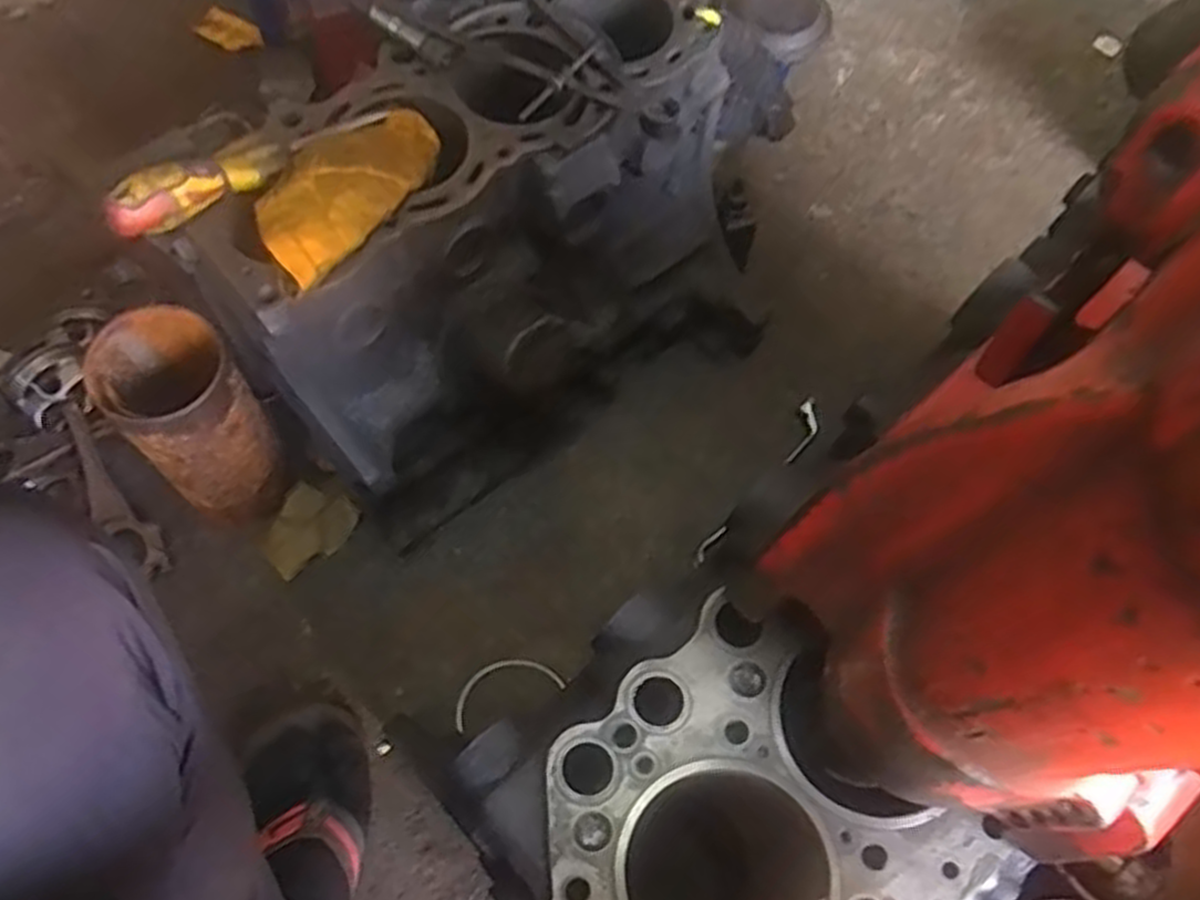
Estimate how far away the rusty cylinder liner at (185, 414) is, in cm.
68.7
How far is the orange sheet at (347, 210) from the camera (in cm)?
54.1
